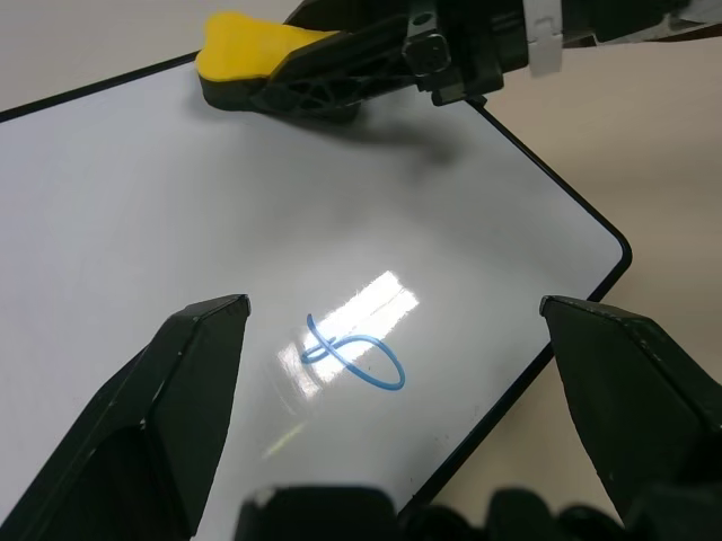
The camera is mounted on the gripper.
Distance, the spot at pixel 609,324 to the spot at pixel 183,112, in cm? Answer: I'd say 17.0 centimetres.
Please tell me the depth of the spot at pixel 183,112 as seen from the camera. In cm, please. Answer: Around 17.9 centimetres.
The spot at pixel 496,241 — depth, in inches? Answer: It's 6.9 inches away.
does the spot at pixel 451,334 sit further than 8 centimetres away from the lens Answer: yep
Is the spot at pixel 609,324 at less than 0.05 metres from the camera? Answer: nope
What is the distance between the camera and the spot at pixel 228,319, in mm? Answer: Somewhere near 90 millimetres.
